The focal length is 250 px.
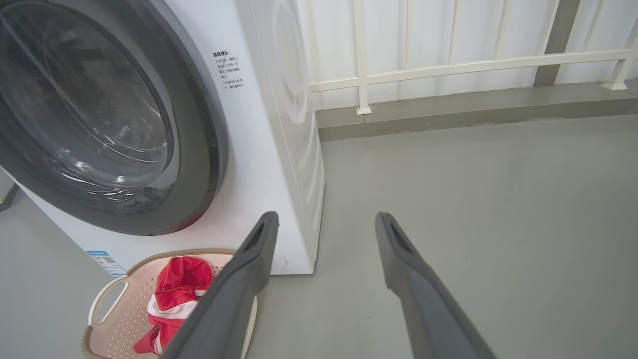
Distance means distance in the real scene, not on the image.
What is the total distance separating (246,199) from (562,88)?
5.028 ft

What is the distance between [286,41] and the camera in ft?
1.545

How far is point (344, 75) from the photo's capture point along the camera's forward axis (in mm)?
1187

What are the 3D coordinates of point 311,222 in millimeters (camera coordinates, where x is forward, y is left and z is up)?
(608, 20, -58)

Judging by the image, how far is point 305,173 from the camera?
0.573 metres

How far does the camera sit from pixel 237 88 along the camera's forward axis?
333mm

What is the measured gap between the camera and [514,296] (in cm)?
48.8

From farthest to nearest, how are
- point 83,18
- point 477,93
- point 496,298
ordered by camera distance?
point 477,93
point 496,298
point 83,18

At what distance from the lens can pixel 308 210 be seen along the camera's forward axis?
1.907ft

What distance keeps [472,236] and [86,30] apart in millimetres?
834

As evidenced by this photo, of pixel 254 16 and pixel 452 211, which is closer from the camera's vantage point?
pixel 254 16

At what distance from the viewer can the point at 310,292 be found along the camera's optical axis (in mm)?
576

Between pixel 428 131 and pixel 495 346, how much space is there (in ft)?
3.062

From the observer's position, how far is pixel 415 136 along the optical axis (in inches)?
43.82

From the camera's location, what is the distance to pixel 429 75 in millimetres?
1126

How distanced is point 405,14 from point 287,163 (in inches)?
40.26

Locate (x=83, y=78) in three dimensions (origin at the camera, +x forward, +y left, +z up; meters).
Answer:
(0.372, 0.375, 0.193)

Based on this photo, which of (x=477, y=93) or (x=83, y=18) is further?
(x=477, y=93)

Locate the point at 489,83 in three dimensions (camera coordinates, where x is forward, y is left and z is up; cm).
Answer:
(119.5, -85.0, 57.8)

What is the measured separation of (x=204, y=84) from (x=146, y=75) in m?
0.080

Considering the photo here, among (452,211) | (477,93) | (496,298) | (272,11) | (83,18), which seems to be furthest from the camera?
(477,93)

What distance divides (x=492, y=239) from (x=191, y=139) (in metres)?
0.698

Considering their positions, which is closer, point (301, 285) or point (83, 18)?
point (83, 18)
